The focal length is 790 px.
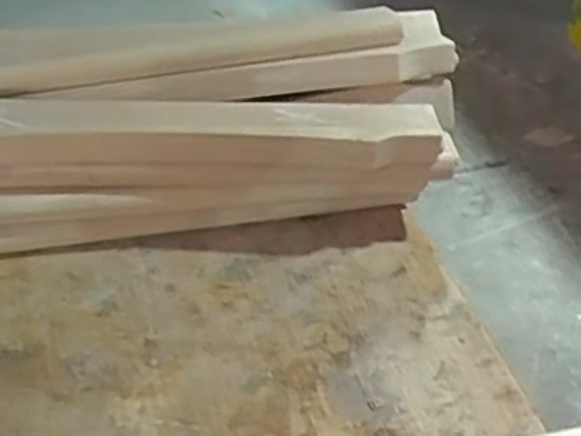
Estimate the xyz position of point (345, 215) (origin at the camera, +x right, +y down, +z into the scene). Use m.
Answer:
(0.056, -0.002, 0.805)

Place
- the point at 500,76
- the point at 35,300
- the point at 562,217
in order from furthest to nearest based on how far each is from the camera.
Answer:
the point at 500,76
the point at 562,217
the point at 35,300

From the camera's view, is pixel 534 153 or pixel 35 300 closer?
pixel 35 300

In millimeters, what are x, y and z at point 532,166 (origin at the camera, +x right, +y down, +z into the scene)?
(339, -73, 1125)

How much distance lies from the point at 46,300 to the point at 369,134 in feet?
1.07

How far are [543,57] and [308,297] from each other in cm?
85.9

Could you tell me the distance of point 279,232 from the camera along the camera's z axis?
2.593 ft

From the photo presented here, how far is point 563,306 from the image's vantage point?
2.972 ft

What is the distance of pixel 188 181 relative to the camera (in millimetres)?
730

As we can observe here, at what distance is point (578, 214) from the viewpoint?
3.417 feet

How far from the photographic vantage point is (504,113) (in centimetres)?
124.2

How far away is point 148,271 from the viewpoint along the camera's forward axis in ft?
2.42

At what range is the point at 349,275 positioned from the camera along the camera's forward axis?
0.75m

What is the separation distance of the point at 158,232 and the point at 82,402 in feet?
0.65

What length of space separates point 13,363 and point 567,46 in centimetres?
116.0

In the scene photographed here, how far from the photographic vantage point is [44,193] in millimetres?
719

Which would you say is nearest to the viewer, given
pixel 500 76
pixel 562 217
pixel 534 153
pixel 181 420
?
pixel 181 420

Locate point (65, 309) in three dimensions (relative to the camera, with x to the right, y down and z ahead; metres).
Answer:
(-0.199, 0.081, 0.695)

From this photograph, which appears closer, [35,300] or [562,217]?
[35,300]

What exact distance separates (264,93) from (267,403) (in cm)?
32.0

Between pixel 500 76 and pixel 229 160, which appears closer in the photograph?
pixel 229 160

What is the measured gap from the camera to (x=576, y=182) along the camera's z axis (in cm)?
109.9

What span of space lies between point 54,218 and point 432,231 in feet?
1.58
